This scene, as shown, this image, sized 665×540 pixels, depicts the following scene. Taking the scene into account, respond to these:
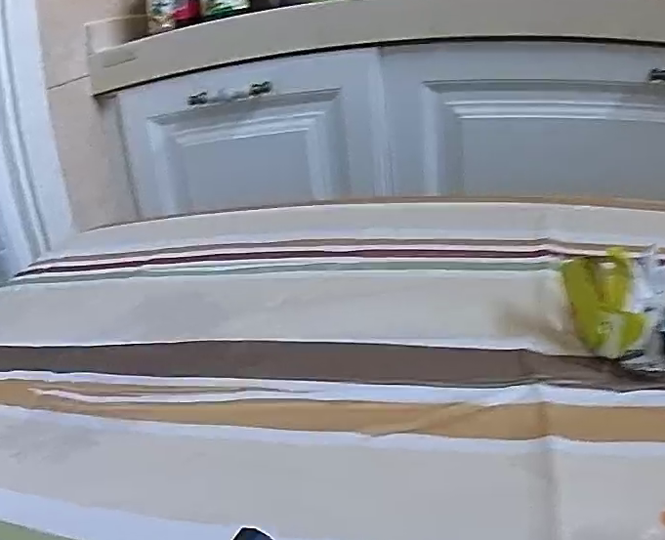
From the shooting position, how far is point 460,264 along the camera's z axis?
37.2 centimetres

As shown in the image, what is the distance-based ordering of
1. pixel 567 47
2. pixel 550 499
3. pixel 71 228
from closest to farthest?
pixel 550 499 < pixel 567 47 < pixel 71 228

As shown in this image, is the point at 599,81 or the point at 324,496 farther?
the point at 599,81

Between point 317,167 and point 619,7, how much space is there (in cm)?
43.4

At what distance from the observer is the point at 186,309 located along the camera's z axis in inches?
14.88

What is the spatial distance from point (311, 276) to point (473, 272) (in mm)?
104

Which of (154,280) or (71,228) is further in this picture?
(71,228)

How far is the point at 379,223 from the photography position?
45.9cm

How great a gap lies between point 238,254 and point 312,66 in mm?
387

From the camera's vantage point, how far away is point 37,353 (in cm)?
36.7

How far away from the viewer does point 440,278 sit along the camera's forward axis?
1.179 feet

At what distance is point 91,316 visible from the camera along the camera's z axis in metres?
0.400

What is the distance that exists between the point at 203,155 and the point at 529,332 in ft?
2.120

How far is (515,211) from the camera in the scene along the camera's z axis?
448 millimetres

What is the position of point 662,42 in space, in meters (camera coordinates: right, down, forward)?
(0.375, -0.296, 0.617)

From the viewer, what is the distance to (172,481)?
9.14 inches

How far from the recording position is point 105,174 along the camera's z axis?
853 mm

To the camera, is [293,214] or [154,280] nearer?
[154,280]

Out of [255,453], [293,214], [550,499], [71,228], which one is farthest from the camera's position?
[71,228]

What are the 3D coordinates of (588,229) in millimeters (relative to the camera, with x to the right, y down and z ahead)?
(181, -32, 402)

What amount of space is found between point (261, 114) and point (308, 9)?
15.3cm

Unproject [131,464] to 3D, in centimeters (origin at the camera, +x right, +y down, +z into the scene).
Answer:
(-9.3, 7.9, 24.7)

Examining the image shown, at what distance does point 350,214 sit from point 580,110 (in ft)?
1.271
